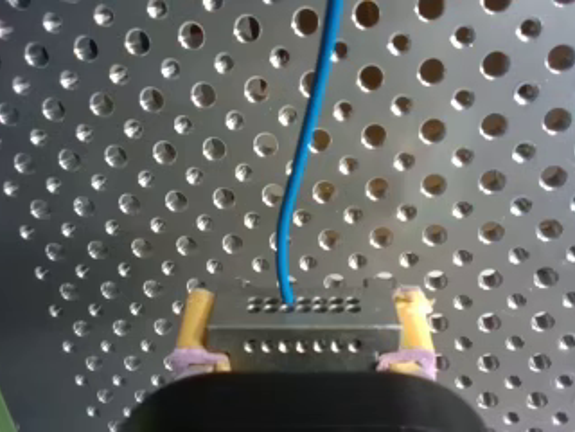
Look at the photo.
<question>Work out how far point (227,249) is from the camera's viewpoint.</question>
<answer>approx. 224 mm</answer>
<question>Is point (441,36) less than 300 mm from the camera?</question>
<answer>yes</answer>
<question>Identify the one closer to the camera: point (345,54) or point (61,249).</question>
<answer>point (345,54)</answer>
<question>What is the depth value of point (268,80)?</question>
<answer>approx. 192 mm</answer>
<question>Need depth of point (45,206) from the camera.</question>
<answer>approx. 231 mm</answer>
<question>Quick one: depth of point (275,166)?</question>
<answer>approx. 205 mm</answer>
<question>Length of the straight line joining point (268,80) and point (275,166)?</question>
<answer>approx. 32 mm</answer>
